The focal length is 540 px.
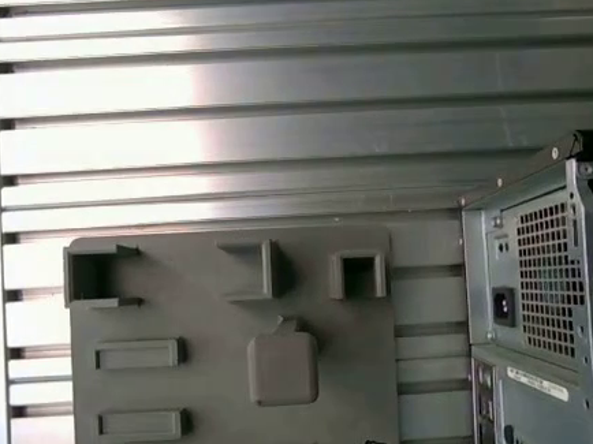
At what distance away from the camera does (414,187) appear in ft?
1.241

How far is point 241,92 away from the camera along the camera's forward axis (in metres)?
0.388

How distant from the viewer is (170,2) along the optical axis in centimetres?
40.0

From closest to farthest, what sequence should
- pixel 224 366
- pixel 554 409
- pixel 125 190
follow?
pixel 554 409 < pixel 224 366 < pixel 125 190

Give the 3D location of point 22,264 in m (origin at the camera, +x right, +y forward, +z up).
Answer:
(-0.189, 0.379, -0.030)

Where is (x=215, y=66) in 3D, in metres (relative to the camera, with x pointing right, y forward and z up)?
(-0.056, 0.391, 0.108)

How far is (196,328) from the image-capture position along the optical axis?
364 millimetres

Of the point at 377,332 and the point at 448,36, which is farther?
the point at 448,36

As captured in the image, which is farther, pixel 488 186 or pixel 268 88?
pixel 268 88

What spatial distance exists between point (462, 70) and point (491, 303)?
0.542ft

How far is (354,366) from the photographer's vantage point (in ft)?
1.179

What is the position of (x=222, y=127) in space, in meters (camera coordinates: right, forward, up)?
(-0.051, 0.386, 0.065)

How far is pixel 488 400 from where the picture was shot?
0.323 m

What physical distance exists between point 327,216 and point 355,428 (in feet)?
0.478

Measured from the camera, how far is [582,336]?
0.203m

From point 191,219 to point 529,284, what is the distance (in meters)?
0.222

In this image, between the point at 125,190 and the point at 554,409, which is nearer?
the point at 554,409

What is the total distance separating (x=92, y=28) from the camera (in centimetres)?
39.7

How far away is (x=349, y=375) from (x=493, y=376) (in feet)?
0.317

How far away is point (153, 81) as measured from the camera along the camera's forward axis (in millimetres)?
391

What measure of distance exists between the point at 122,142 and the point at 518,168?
262mm

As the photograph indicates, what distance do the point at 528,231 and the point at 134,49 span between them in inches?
11.39

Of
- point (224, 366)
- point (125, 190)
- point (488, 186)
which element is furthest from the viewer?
point (125, 190)
